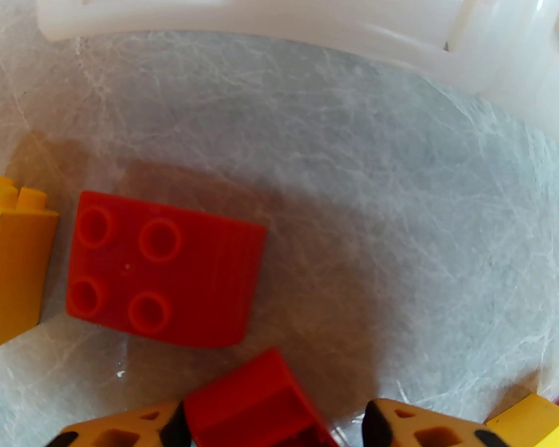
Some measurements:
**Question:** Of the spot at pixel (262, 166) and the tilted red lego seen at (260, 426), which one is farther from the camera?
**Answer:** The spot at pixel (262, 166).

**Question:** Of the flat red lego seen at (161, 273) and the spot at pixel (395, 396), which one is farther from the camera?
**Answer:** The spot at pixel (395, 396).

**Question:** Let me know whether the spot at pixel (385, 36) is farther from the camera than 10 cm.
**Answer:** No.

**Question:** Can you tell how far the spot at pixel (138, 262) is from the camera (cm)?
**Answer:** About 6.8 cm.

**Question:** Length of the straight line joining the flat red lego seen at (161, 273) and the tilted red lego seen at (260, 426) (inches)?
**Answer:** About 1.7 in.

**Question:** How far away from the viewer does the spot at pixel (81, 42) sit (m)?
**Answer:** About 0.085 m.

